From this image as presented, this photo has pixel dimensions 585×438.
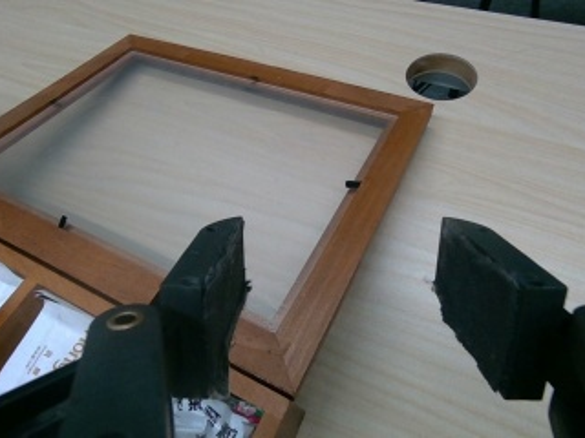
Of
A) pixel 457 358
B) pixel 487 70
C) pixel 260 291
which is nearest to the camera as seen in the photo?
pixel 457 358

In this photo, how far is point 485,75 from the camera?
0.278 meters

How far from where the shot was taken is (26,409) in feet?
0.210

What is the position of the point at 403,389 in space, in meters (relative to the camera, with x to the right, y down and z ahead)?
(0.052, 0.081, 0.186)

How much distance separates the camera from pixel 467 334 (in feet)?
0.281

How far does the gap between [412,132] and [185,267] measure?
7.54 inches

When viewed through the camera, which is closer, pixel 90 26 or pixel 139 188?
pixel 139 188

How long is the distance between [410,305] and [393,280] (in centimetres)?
1.6

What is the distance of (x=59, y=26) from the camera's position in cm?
38.5

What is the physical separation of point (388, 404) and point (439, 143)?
161 mm

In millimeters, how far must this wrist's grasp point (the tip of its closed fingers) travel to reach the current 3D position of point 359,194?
98

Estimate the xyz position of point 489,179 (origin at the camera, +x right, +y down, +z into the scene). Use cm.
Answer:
(11.9, -2.4, 23.6)

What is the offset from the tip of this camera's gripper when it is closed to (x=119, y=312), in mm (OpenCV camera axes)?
(-43, 10, -42)

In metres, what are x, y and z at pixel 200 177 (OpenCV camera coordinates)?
(-0.061, -0.027, 0.267)

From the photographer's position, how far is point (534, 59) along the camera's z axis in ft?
0.917

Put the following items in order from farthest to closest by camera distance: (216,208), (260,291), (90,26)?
(90,26), (216,208), (260,291)

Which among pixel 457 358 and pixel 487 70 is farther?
pixel 487 70

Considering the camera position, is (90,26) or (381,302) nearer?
(381,302)

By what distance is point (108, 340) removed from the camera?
0.063 m

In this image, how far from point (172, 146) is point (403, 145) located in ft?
0.523

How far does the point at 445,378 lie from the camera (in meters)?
0.185

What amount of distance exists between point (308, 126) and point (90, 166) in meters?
0.157

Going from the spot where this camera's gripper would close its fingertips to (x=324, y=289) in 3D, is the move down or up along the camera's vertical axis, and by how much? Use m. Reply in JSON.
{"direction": "down", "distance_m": 0.024}

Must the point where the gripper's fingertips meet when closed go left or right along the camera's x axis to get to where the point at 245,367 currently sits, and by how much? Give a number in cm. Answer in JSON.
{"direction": "left", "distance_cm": 3.0}

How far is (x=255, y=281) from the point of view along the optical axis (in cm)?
22.3

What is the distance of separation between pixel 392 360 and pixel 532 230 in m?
0.108

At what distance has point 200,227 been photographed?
0.247m
